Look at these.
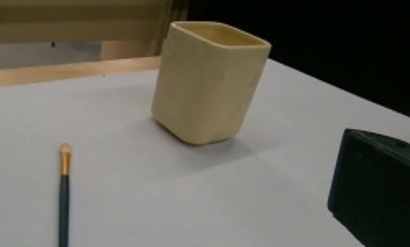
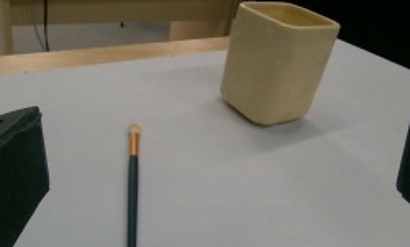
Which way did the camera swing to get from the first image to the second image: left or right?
Left.

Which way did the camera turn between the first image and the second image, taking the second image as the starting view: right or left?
Right.

